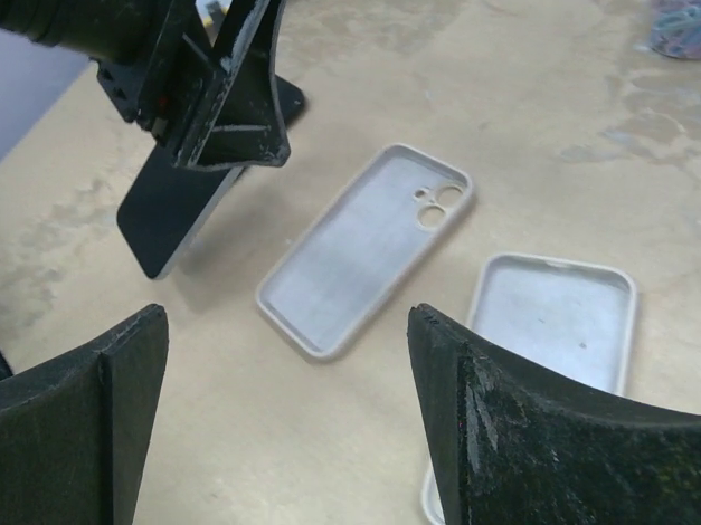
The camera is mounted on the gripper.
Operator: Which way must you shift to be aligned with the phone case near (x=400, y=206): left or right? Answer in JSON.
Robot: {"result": "right"}
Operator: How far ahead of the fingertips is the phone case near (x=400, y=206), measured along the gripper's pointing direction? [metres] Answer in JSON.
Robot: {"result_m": 0.15}
